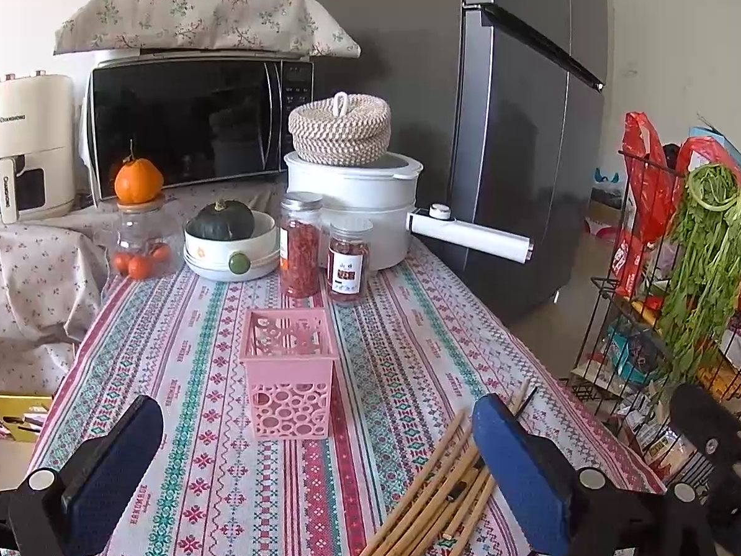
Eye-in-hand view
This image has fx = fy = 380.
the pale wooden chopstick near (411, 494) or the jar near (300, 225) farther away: jar
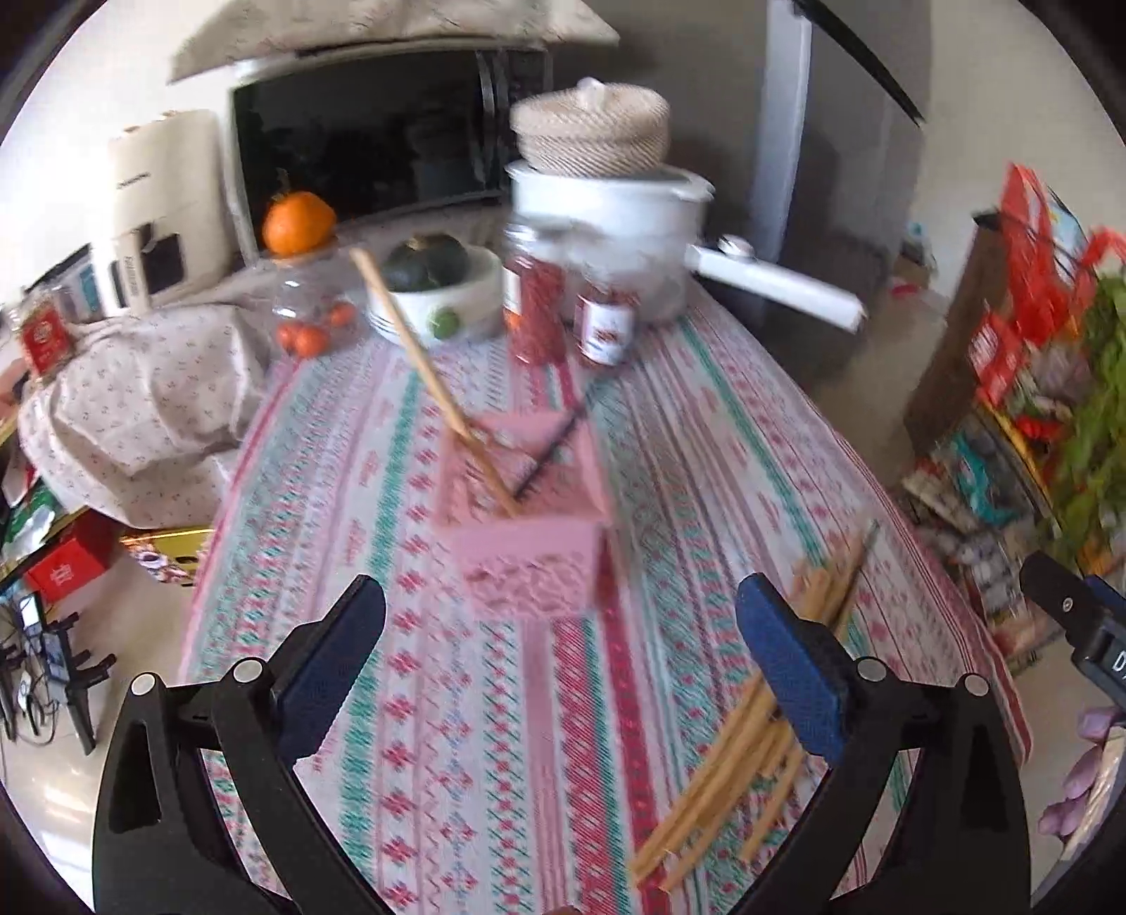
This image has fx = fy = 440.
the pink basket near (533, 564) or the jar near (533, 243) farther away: jar
